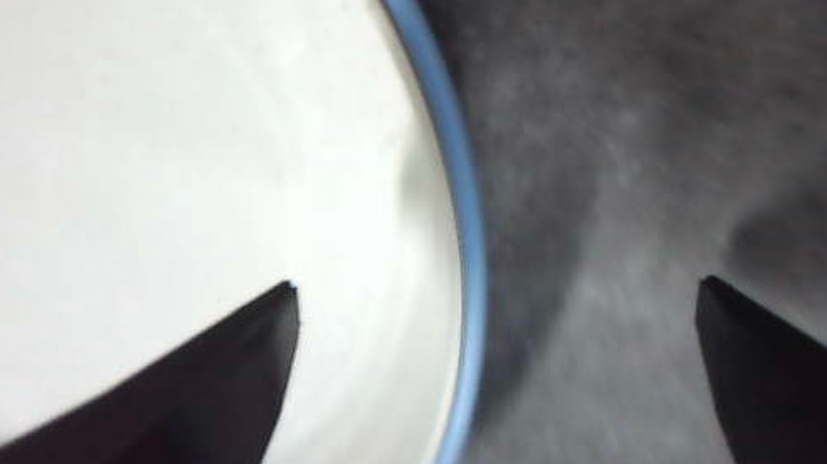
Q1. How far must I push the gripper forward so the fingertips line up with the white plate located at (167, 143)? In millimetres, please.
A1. 39

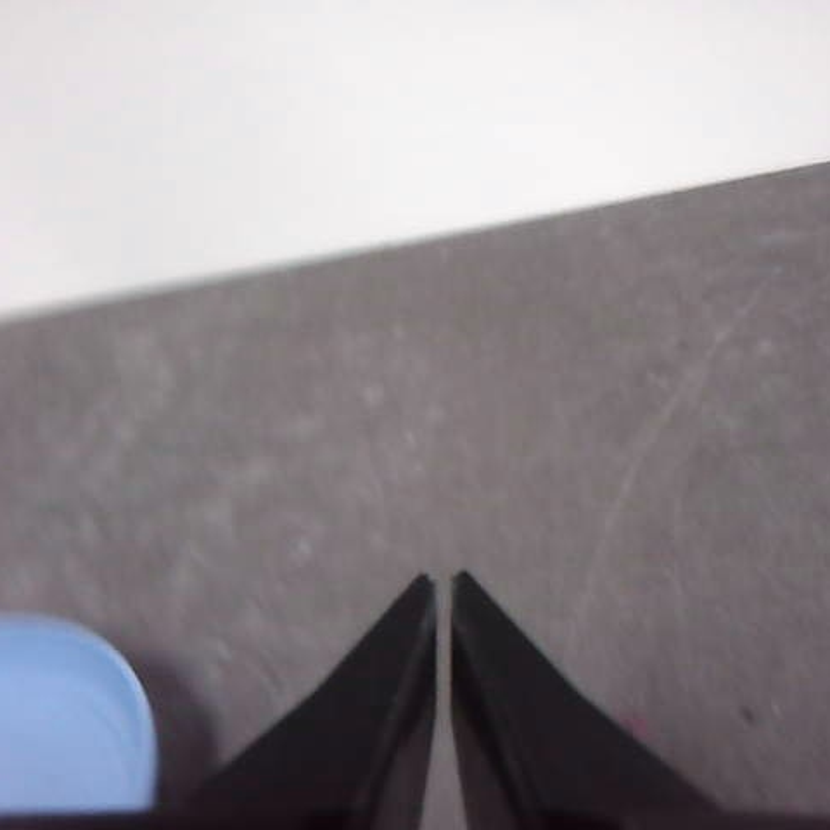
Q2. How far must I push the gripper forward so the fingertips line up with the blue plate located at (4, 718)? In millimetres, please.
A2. 131

